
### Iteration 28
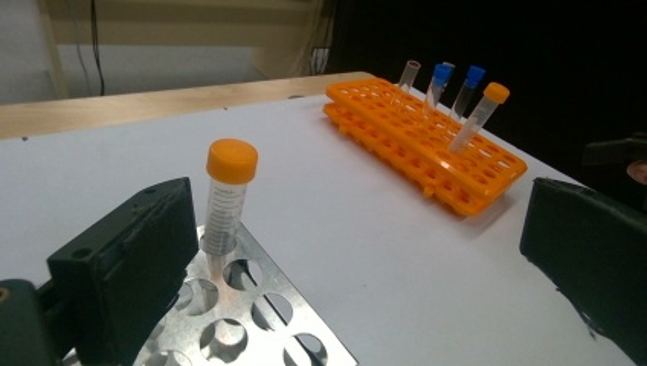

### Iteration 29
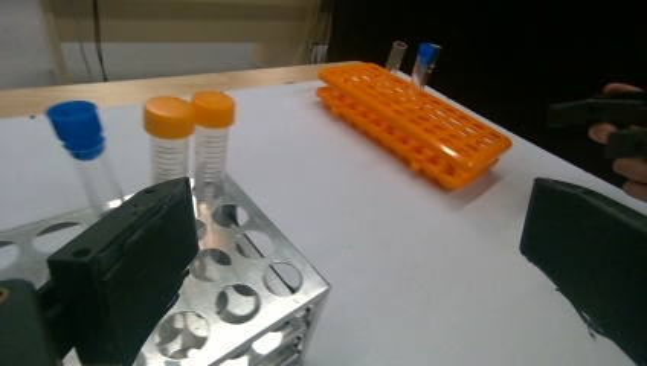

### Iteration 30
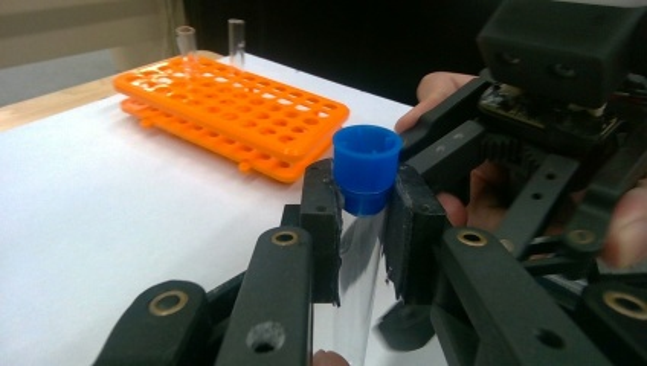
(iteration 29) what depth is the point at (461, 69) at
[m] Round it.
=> About 1.16 m.
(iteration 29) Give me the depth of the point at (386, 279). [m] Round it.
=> About 0.26 m.
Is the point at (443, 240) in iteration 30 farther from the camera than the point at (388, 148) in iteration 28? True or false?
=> False.
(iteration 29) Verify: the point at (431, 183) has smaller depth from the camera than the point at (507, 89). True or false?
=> True.
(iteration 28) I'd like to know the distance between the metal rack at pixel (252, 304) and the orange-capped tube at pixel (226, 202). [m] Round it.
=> About 0.05 m.
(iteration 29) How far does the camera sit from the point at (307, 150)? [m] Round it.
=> About 0.38 m.
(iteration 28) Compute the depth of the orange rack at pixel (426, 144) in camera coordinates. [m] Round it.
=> About 0.38 m.
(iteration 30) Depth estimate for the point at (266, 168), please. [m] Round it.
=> About 0.32 m.
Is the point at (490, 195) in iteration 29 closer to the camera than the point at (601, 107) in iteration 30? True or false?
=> False.
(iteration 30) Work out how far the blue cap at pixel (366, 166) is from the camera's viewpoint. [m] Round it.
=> About 0.09 m.
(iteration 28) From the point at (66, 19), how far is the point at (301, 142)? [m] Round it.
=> About 1.31 m.
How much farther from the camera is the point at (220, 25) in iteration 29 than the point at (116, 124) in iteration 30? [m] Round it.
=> 1.19 m.
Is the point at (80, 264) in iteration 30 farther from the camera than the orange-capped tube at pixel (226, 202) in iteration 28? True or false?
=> True.
